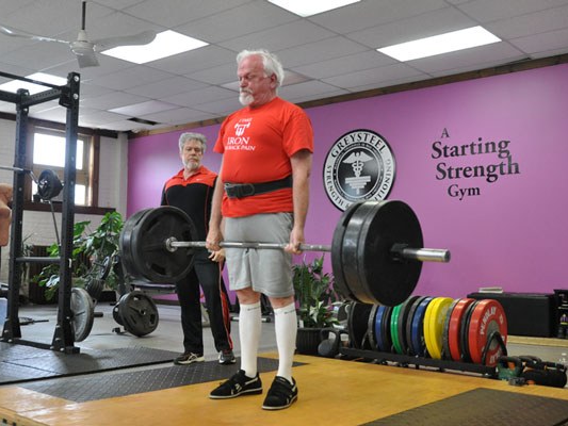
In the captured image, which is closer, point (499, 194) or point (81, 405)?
point (81, 405)

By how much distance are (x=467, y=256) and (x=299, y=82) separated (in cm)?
257

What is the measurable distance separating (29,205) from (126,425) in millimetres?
7029

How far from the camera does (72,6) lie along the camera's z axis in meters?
4.58

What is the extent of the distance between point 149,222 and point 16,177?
204 centimetres

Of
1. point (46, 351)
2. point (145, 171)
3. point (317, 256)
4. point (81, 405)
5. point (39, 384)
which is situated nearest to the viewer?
point (81, 405)

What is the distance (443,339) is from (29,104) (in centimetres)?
313

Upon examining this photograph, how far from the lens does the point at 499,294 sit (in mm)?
5405

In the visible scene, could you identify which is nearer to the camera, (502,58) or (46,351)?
(46,351)

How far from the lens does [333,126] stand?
7121mm

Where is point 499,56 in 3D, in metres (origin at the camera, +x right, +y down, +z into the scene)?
(2.02, -1.47, 5.67)

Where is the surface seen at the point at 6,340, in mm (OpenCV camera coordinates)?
(-1890, 868, 4115)

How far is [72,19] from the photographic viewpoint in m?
4.83

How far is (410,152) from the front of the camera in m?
6.46

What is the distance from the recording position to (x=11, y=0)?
4.49 metres

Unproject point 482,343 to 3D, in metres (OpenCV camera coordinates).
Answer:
(0.99, 0.65, 3.01)

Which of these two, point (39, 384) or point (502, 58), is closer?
point (39, 384)

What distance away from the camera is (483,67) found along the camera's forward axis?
6.00 m

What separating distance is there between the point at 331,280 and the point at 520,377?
395cm

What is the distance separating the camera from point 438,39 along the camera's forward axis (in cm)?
529

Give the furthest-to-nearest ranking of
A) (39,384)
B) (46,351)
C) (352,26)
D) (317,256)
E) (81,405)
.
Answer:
(317,256), (352,26), (46,351), (39,384), (81,405)

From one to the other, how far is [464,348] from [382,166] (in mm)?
3797

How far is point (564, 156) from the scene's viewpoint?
18.1 ft
